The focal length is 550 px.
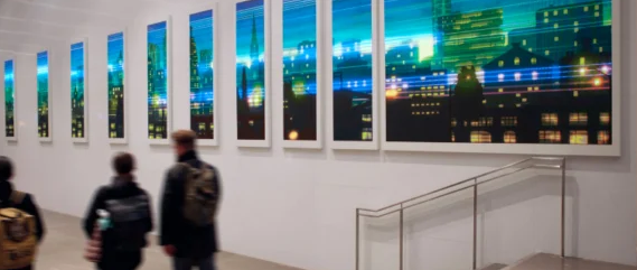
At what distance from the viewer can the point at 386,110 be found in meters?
6.28

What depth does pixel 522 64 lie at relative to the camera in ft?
17.2

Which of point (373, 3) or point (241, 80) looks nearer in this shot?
point (373, 3)

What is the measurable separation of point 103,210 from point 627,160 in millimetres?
4262

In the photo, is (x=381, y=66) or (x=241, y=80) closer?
(x=381, y=66)

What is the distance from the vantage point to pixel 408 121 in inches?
239

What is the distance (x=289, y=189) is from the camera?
7371 mm

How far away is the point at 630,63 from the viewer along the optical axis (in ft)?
15.6

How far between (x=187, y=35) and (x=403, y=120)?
423 cm

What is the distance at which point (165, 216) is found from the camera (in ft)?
13.4

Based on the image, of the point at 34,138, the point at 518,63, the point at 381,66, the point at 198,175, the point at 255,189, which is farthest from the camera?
the point at 34,138

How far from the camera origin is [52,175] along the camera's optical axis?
1263cm

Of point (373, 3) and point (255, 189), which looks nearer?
point (373, 3)

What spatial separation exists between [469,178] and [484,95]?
842mm

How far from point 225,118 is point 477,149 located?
156 inches

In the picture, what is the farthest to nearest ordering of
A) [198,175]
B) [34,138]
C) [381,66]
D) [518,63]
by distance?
[34,138]
[381,66]
[518,63]
[198,175]

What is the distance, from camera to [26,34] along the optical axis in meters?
13.4

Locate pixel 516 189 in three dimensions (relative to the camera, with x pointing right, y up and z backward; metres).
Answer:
(1.91, -0.53, -5.35)

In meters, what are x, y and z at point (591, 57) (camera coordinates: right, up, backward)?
(2.42, 0.68, -4.89)

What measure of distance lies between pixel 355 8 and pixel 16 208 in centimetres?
430

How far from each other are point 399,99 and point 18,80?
11.7 meters

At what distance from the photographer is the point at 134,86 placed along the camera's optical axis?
32.4 feet

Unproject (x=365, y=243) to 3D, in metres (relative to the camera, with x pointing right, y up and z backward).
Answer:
(0.56, -1.29, -6.55)
